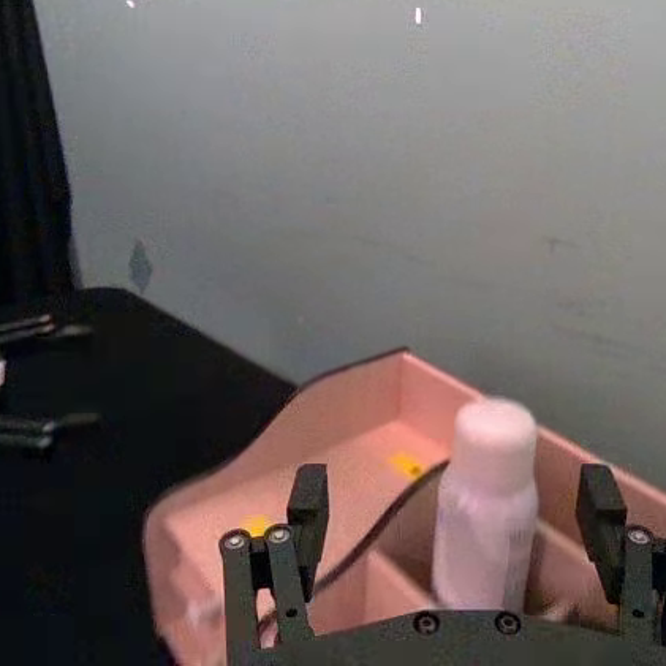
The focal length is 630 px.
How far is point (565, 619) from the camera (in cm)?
27.9
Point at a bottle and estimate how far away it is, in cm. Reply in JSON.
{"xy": [486, 514], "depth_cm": 25.7}
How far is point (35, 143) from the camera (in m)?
0.897
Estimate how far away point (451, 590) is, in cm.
27.5
